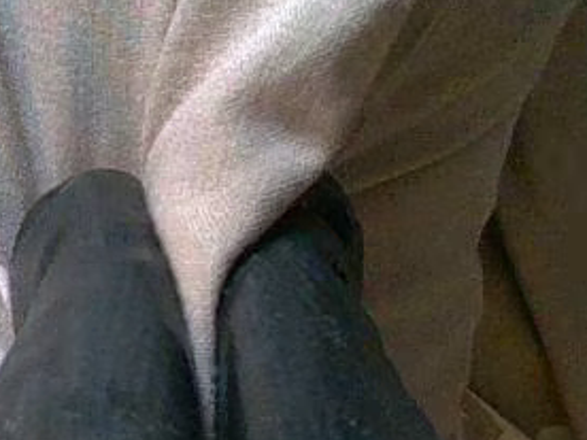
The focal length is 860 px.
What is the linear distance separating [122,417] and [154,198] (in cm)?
2.6

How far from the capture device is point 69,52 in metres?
0.094

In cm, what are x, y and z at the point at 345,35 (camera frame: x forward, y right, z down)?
(7.2, 0.4, -1.5)

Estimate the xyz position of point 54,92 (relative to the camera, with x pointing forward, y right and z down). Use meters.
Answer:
(0.094, -0.027, -0.014)

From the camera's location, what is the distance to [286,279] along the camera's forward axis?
0.218 feet

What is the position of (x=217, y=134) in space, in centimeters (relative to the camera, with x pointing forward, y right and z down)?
(7.3, -0.7, -0.7)

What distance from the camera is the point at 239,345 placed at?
63 millimetres

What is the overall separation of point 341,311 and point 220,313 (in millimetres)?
11

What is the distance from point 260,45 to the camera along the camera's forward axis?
7.3 cm

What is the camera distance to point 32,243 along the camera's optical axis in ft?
0.264

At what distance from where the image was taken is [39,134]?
0.094m

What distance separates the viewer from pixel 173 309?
66 mm

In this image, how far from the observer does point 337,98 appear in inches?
2.89

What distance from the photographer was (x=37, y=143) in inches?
3.71

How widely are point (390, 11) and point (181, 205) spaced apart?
0.076 ft
